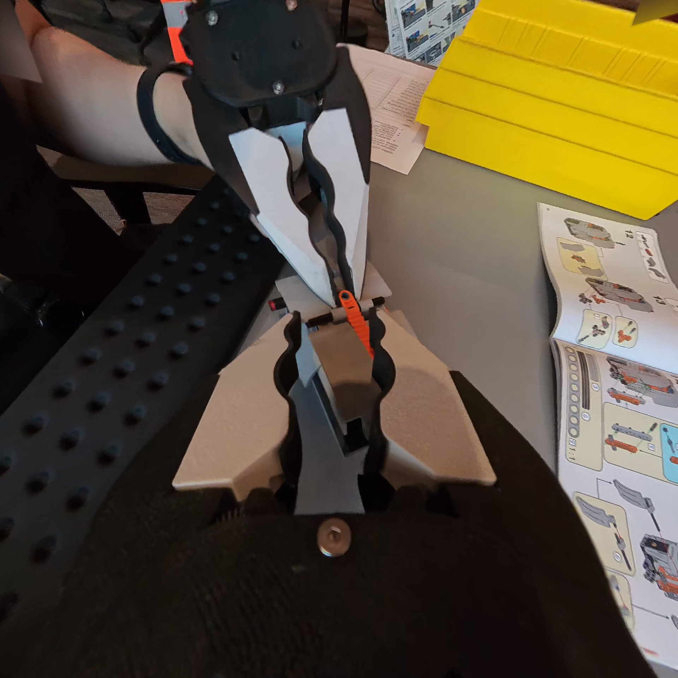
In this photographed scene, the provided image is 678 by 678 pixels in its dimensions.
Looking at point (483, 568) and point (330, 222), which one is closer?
point (483, 568)

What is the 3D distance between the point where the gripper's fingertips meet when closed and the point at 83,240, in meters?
0.24

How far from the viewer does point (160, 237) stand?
0.744 feet

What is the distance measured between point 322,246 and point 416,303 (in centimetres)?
10.0

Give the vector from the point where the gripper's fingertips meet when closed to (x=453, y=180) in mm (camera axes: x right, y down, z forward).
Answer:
(133, -169, 174)

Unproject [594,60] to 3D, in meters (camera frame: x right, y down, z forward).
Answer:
(0.326, -0.355, 0.363)

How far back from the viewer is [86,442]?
0.510ft

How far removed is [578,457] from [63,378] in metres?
0.33

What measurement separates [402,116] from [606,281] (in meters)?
0.32

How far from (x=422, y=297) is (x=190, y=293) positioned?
0.604ft

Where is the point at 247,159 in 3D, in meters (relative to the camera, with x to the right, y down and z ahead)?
(-0.047, -0.092, 0.146)

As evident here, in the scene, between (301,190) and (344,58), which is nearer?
(344,58)

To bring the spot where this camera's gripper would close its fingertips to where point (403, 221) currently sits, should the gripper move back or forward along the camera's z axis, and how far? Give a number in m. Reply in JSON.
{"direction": "forward", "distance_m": 0.136}

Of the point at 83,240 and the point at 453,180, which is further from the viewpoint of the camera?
the point at 453,180

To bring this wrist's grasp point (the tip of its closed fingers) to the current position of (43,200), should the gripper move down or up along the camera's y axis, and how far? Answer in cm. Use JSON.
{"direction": "up", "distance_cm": 9.0}

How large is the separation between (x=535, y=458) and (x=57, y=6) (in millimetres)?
3511

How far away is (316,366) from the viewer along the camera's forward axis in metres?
0.15

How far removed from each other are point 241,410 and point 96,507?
13.1cm

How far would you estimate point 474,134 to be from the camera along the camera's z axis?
31.6cm

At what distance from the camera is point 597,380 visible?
0.21 m

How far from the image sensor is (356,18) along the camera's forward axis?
2.09 metres

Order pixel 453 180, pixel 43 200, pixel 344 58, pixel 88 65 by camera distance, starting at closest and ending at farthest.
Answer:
1. pixel 344 58
2. pixel 43 200
3. pixel 88 65
4. pixel 453 180

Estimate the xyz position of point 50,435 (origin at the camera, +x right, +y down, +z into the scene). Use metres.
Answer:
(-0.158, 0.053, 0.156)

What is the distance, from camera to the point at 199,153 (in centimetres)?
21.1

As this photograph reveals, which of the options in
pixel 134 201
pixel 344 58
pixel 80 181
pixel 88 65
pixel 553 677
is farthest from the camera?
pixel 134 201

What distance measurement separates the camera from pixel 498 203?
0.32 metres

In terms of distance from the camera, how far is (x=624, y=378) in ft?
0.71
